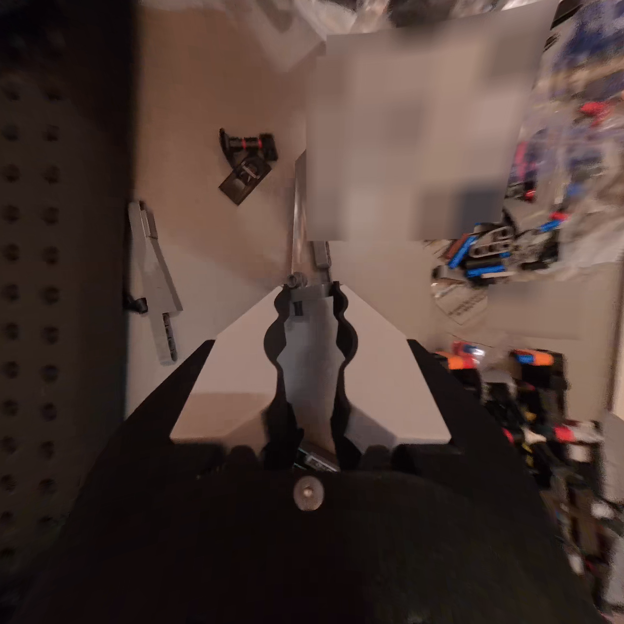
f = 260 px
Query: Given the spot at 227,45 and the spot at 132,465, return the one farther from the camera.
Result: the spot at 227,45
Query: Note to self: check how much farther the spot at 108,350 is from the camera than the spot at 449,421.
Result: around 90 millimetres
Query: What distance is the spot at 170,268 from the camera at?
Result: around 171 millimetres
